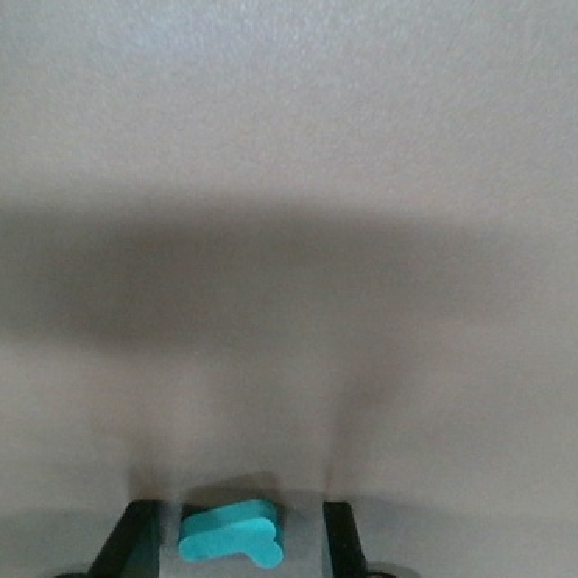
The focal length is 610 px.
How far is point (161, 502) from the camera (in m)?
0.15
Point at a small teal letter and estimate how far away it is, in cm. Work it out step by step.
Position in the image: (232, 535)
Edges: (181, 533), (281, 533)
Size in the image = 281 − 181 = 100 px
True size ≈ 2.4 cm
Depth = focal length × true size / size in the image = 610 × 2.4 / 100 = 14.6 cm
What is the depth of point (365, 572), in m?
0.12
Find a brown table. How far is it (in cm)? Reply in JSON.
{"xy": [271, 159], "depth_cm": 12.9}
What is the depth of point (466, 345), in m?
0.14
